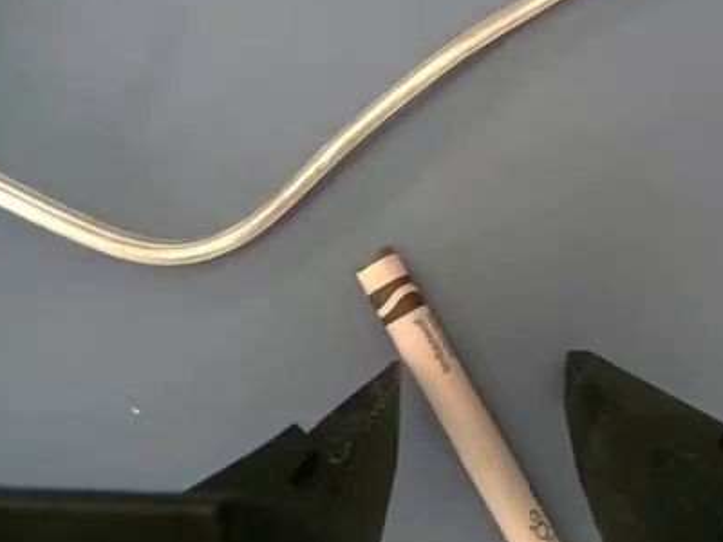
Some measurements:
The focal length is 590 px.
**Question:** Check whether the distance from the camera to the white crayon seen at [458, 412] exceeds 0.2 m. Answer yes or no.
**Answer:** No.

